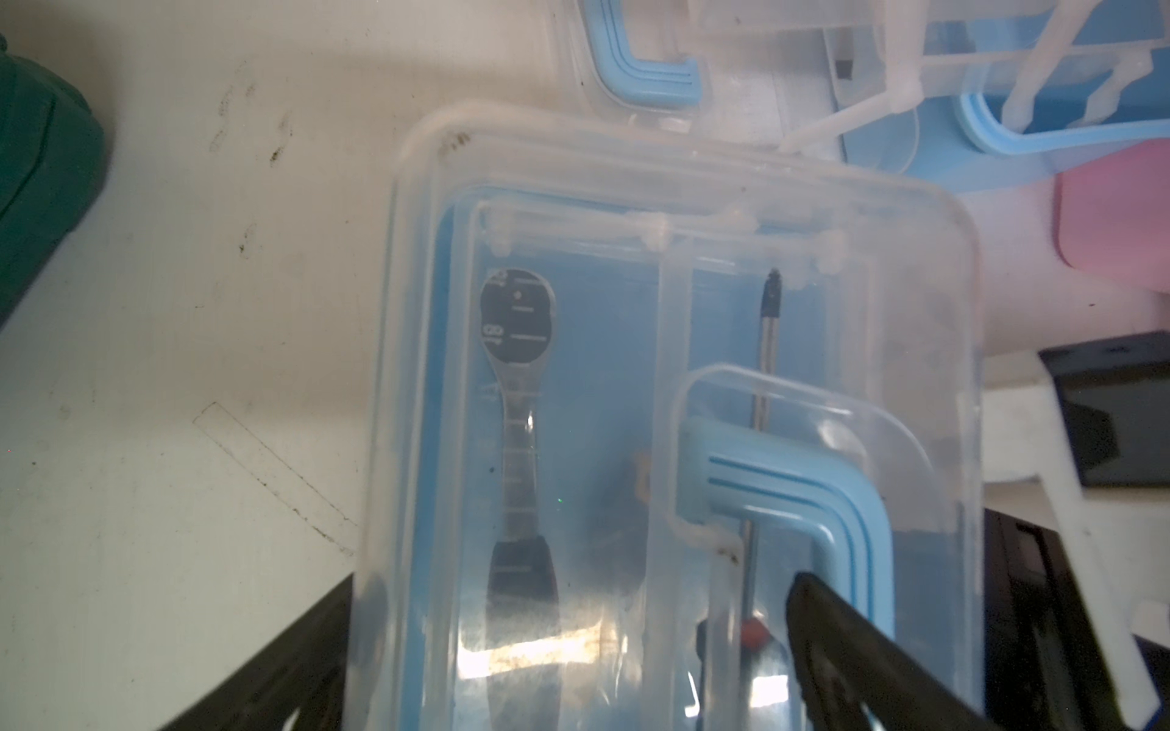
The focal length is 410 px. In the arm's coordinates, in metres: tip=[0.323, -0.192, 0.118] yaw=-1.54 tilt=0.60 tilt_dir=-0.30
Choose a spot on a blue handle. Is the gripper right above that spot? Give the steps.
Blue handle: pixel (643, 82)
Spot straight below the gripper: (535, 493)
Gap right in the image ≈ 0.056 m
Gap up in the image ≈ 0.203 m
Image right, in the arm's axes = (cos(yaw), sin(yaw)) = (cos(-1.54), sin(-1.54)) = (0.031, -1.000)
Image up, in the arm's axes = (-sin(yaw), cos(yaw)) = (1.000, 0.031)
Move = gap right * image right + gap up * image up = 0.056 * (0.031, -1.000) + 0.203 * (1.000, 0.031) = (0.205, -0.050) m
Goal = tip + move = (0.323, -0.192) + (0.205, -0.050) = (0.528, -0.242) m
Distance to move = sqrt(0.205^2 + (-0.050)^2) = 0.211 m
Lined up (within 0.02 m)? 0.211 >= 0.02, so no
